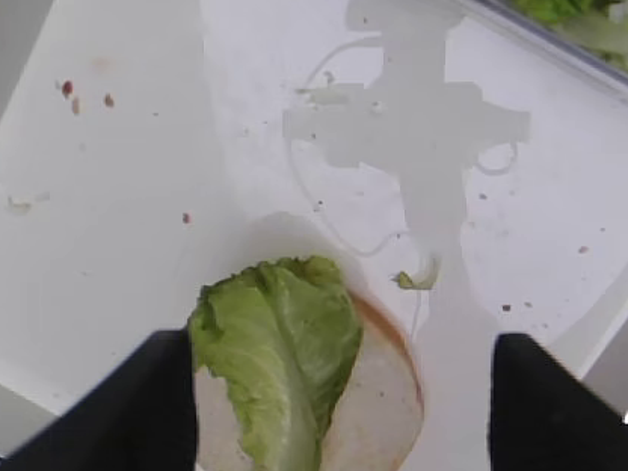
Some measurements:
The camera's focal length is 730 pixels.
### From the wrist camera view, is the lettuce at (277, 329) on the gripper's left side? Write 1 for yes and 0 for no.
1

### In this picture, how far from the camera is the lettuce at (277, 329)?
It's 24.2 centimeters away.

